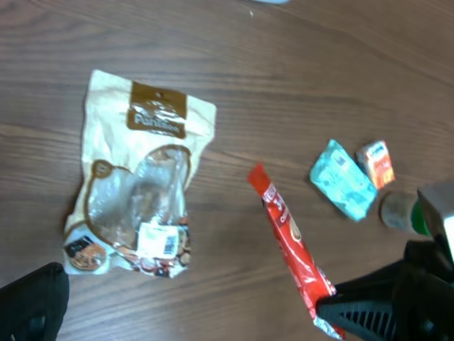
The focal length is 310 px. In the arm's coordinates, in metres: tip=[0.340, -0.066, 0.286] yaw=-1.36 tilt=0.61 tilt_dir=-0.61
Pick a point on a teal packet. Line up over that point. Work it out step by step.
Teal packet: at (337, 176)
Where the gripper would land: (111, 188)
Error right in the image ≈ 0.336 m
Error up in the image ≈ 0.005 m
Image right, in the arm's axes = (cos(yaw), sin(yaw)) = (cos(-1.36), sin(-1.36)) = (0.209, -0.978)
Image up, in the arm's axes = (-sin(yaw), cos(yaw)) = (0.978, 0.209)
Move = error right × image right + error up × image up = 0.336 × (0.209, -0.978) + 0.005 × (0.978, 0.209) = (0.075, -0.328) m
New position = tip + move = (0.340, -0.066) + (0.075, -0.328) = (0.415, -0.394) m
Length of the move = √(0.075² + (-0.328)²) = 0.336 m
Lined up before the move (within 0.02 m)? 0.336 ≥ 0.02, so no
